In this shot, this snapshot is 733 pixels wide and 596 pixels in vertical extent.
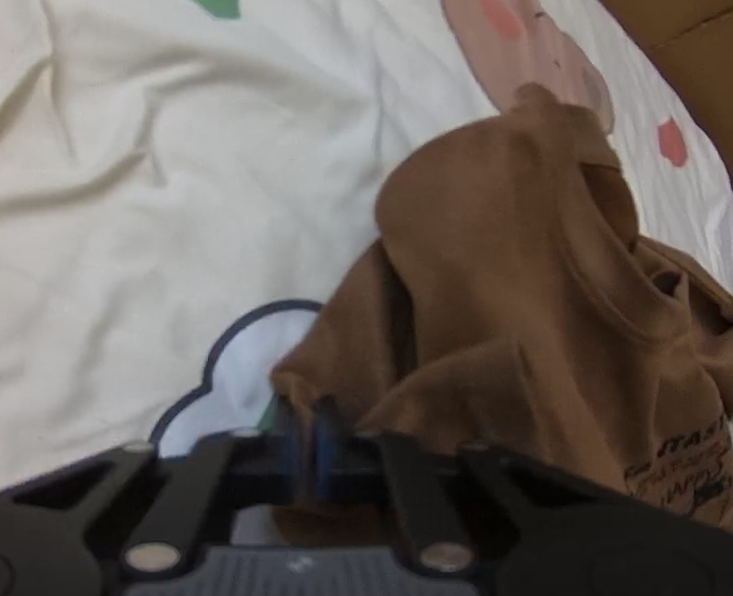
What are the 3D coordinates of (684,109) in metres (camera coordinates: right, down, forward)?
(0.397, -0.223, 0.486)

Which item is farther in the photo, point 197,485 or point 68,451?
point 68,451

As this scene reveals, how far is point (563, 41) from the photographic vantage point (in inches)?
13.14

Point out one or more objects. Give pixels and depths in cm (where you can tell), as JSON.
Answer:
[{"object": "cream bedsheet", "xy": [144, 133], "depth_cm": 15.8}, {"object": "brown T-shirt", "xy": [528, 282]}]

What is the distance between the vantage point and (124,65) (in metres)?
0.154

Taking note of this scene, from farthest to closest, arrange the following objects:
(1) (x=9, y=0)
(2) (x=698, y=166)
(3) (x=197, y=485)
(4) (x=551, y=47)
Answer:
(2) (x=698, y=166)
(4) (x=551, y=47)
(1) (x=9, y=0)
(3) (x=197, y=485)

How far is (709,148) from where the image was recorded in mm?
504

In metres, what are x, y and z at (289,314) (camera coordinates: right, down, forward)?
(-0.028, 0.006, 0.179)

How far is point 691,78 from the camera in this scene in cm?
46.9

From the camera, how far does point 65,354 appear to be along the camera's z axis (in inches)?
5.41

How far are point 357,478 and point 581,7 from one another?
18.60 inches

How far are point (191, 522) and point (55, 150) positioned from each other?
13.7 centimetres

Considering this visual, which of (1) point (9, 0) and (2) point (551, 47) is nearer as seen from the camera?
(1) point (9, 0)

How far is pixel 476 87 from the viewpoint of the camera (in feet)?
0.835

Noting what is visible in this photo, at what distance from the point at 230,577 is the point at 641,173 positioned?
1.394 ft

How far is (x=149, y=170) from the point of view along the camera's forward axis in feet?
0.521

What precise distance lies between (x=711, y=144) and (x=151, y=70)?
654 millimetres

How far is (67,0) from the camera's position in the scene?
0.139 metres
